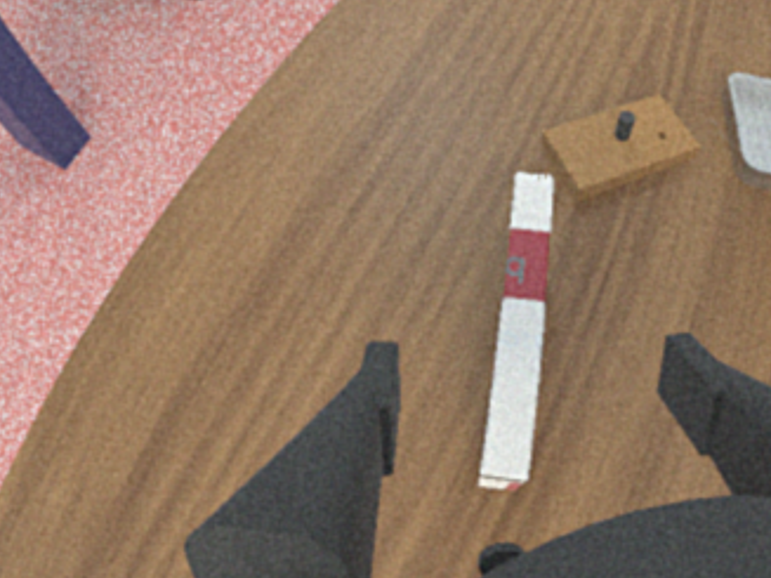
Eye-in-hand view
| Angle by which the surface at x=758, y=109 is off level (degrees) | 0 |
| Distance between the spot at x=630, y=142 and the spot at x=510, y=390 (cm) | 14.1 |
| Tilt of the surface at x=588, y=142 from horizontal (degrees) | 0 |
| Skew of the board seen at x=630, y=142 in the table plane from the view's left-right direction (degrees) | 19 |
